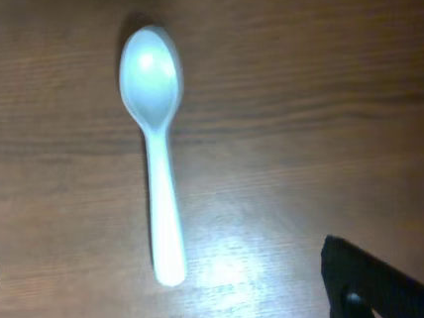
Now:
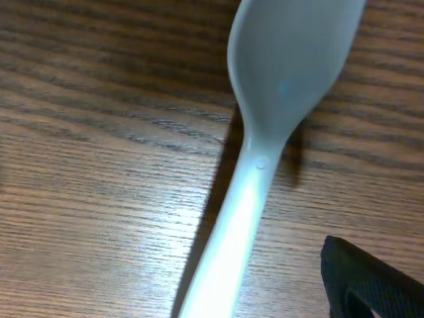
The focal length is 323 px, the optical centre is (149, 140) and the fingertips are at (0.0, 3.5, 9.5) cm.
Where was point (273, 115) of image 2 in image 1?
[155, 121]
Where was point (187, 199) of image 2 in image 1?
[135, 178]
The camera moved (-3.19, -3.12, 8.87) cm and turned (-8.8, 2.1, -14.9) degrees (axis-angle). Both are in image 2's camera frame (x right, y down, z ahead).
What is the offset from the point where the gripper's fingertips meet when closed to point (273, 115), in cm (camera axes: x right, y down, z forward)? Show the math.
In image 1: (155, 121)
Lens distortion: small
With the camera's turn undone = (155, 121) rotated by (8.8, -2.1, 14.9) degrees = (155, 72)
Disparity in x = 155 - 273 = -118 px
Pixels from centre = 155 - 149 = 6 px
Depth = (focal length × move right - pixels from centre × move ahead) / disparity = (323 × (-3.19) - 6 × 8.87) / (-118) = (-1030.37 - 53.22) / (-118) = -1083.59 / (-118) = 9.2 cm
Right of the camera = (x - centre x) × depth / focal length = (273 - 149) × 9.2 / 323 = 3.5 cm
Down from the camera = (y - centre y) × depth / focal length = (115 - 140) × 9.2 / 323 = -0.7 cm
From the fingertips = (right, down, depth) - fingertips = (3.5, -0.7, 9.2) - (0.0, 3.5, 9.5) = (3.5, -4.2, -0.3) cm
If I closed now, would that point be between the fingertips? no
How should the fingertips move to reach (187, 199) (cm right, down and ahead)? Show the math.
In image 1: (135, 178)
Lens distortion: small
With the camera's turn undone = (135, 178) rotated by (8.8, -2.1, 14.9) degrees = (120, 122)
Disparity in y = 122 - 199 = -77 px
Pixels from centre = 122 - 140 = -18 px
Depth = (focal length × move down - pixels from centre × move ahead) / disparity = (323 × (-3.12) - (-18) × 8.87) / (-77) = (-1007.76 - (-159.66)) / (-77) = -848.1 / (-77) = 11.0 cm
Right of the camera = (x - centre x) × depth / focal length = (187 - 149) × 11.0 / 323 = 1.3 cm
Down from the camera = (y - centre y) × depth / focal length = (199 - 140) × 11.0 / 323 = 2.0 cm
From the fingertips = (right, down, depth) - fingertips = (1.3, 2.0, 11.0) - (0.0, 3.5, 9.5) = (1.3, -1.5, 1.5) cm
If I closed now, would that point be between the fingertips? no
